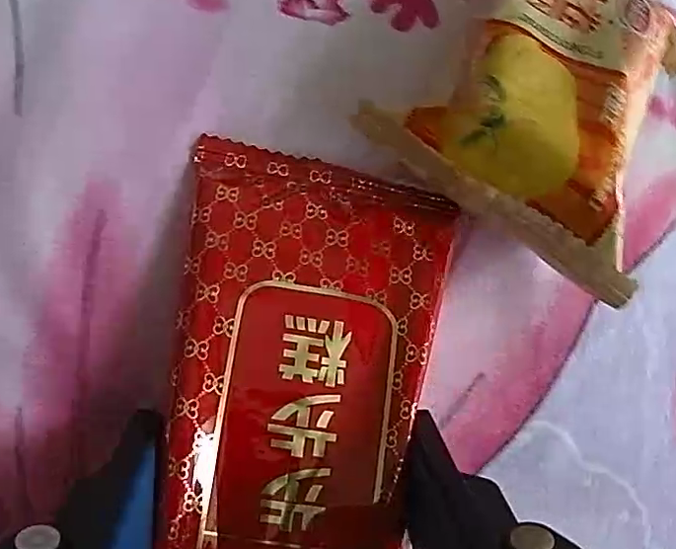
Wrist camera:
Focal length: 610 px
Which of the point at column 249, row 384 and the point at column 462, row 253 is at the greater distance from the camera? Answer in JSON. -> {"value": "point at column 462, row 253"}
camera to the point at column 87, row 36 distance pls
Report lengths in cm. No need to be exact. Answer in JSON. -> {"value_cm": 14}
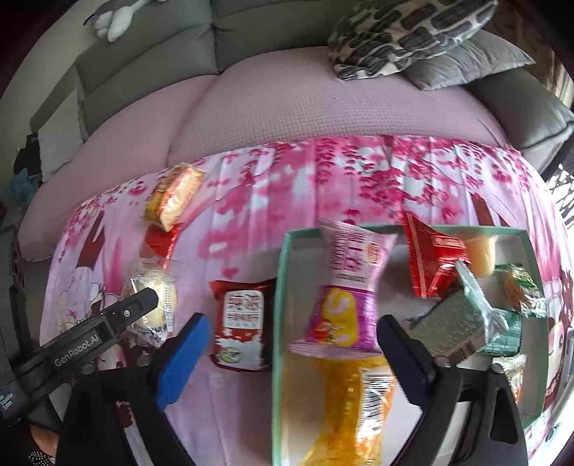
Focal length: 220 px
Which of the point at column 154, row 290 and the point at column 150, row 223 is at the greater distance from the camera? Answer in JSON. -> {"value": "point at column 150, row 223"}
camera to the point at column 333, row 152 distance pls
Report lengths in cm. No need to be exact. Answer in JSON. -> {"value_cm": 26}
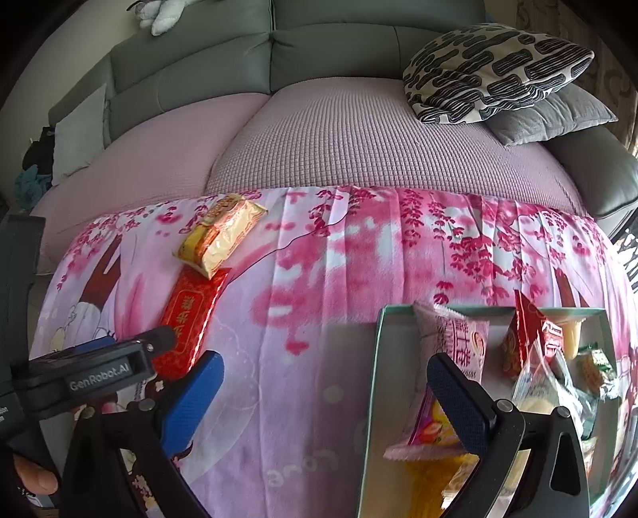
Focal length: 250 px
Which of the point at column 262, row 419 and the point at column 487, row 148 is at the greater distance from the camera? Answer in JSON. -> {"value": "point at column 487, row 148"}
camera to the point at column 136, row 229 distance pls
Report lengths in cm. No need to be exact. Answer in JSON. -> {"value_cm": 27}
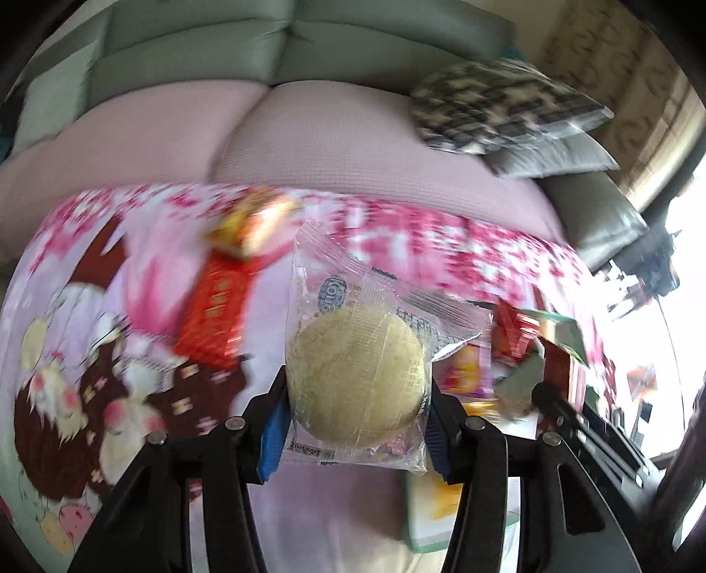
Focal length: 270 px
Which of the point at column 175, row 358 and the point at column 518, row 188 is at the greater distance from the camera? Answer in JSON. -> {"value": "point at column 518, row 188"}
camera to the point at column 257, row 477 distance pls
Report lengths in cm. No need to be exact. Answer in JSON. -> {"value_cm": 6}
